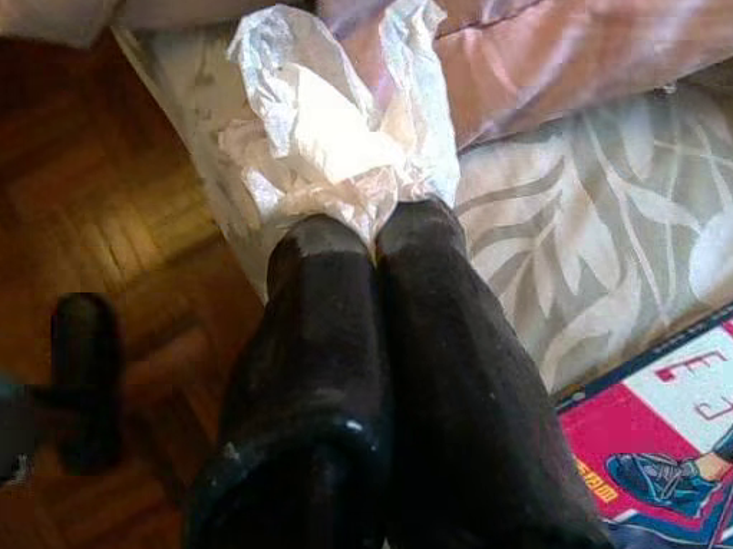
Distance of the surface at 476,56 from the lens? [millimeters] 188
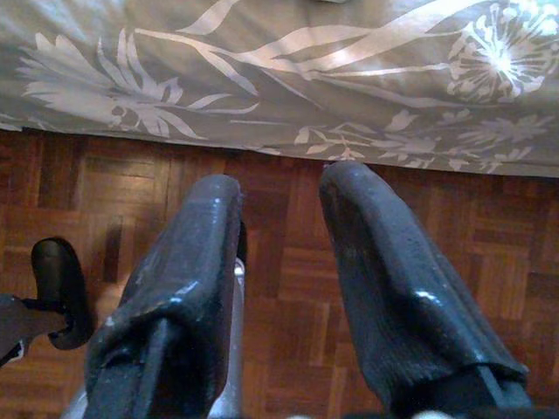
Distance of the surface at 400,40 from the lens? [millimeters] 283
